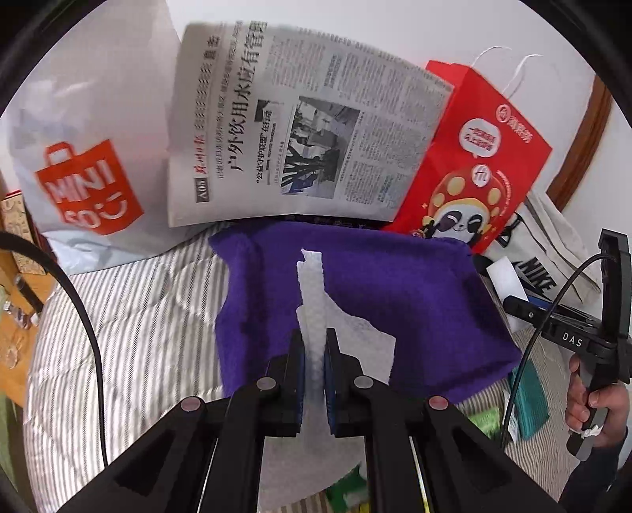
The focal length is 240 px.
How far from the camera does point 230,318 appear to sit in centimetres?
17.5

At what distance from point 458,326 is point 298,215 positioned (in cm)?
24.7

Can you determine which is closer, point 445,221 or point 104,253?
point 104,253

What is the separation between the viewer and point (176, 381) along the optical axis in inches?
6.46

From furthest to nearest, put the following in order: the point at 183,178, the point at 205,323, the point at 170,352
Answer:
the point at 205,323, the point at 170,352, the point at 183,178

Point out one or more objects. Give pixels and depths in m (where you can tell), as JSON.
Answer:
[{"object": "white paper towel", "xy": [311, 292]}, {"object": "striped bed", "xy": [138, 336], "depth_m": 0.176}, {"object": "purple towel", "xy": [415, 299], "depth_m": 0.281}, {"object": "white Miniso bag", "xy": [87, 157]}, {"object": "newspaper", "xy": [300, 126], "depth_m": 0.197}]

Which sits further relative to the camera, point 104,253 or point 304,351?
point 104,253

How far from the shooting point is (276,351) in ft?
0.662

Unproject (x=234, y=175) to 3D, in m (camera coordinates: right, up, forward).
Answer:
(-0.068, 0.087, 0.193)

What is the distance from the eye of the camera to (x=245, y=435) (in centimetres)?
5.3

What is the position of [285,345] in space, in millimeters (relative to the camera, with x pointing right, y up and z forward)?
(-23, -63, 208)

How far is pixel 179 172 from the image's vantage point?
5.97 inches

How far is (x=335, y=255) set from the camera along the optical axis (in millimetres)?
284

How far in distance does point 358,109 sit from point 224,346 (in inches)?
9.43

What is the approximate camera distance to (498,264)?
8.70 inches

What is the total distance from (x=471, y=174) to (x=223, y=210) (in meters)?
0.303

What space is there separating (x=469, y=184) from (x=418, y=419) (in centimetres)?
31.6

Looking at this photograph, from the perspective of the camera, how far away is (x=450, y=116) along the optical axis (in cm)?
19.5
